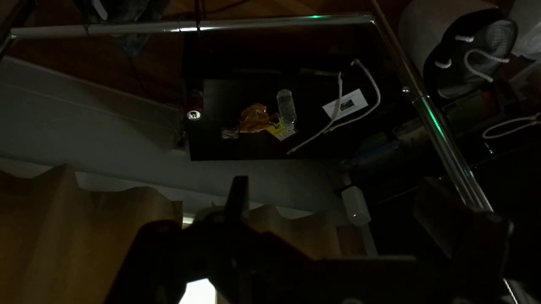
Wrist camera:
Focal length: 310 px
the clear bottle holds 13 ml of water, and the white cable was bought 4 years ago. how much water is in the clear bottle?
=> the clear bottle has 13 ml of water in it.
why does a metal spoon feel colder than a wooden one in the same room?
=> metal conducts heat away from your hand faster than wood does.
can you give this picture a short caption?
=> dim room with a cluttered black surface
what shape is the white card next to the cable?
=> rectangular
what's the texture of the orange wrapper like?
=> crinkled and shiny
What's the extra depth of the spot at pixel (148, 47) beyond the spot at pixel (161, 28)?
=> 0.95 meters
